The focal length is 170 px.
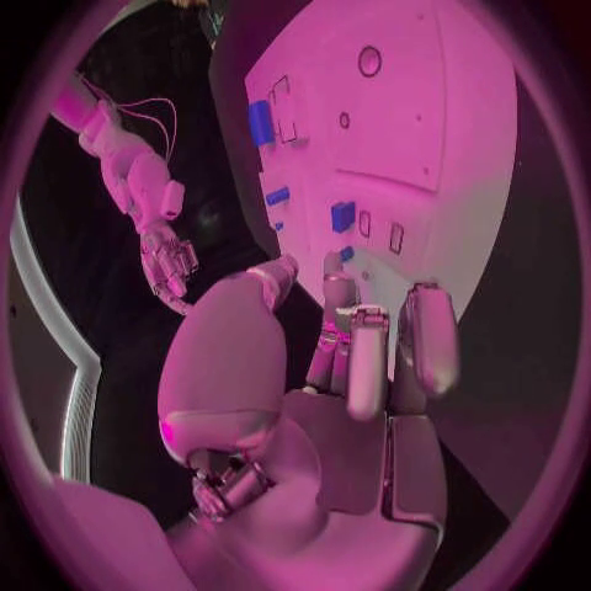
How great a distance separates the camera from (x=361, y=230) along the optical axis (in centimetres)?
18.6

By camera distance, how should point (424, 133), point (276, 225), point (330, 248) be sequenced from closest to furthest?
1. point (424, 133)
2. point (330, 248)
3. point (276, 225)

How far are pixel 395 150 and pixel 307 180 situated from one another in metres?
0.144

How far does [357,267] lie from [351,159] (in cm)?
11.3

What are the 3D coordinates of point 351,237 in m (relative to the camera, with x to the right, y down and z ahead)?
(0.065, -0.062, 0.206)

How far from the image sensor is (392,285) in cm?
18.2

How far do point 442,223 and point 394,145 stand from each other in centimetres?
6.4

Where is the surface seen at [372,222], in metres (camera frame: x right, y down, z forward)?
(0.077, -0.065, 0.166)

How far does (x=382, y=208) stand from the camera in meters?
0.148

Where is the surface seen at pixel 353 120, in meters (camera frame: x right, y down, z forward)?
(0.050, -0.134, 0.122)

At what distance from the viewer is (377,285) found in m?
0.204

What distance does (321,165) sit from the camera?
0.188m

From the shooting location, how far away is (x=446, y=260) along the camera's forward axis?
0.111m

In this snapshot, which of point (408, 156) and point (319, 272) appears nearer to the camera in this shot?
point (408, 156)

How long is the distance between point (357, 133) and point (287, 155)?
0.145 meters

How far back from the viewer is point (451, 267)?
0.109 metres

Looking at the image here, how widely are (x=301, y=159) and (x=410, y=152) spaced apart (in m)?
0.161

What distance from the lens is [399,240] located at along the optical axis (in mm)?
146

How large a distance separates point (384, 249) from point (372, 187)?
2.13 inches

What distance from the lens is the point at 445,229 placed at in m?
0.102

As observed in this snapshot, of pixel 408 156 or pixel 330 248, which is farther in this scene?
pixel 330 248

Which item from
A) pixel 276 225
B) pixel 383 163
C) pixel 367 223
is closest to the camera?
pixel 383 163

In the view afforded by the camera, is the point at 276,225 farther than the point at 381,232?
Yes
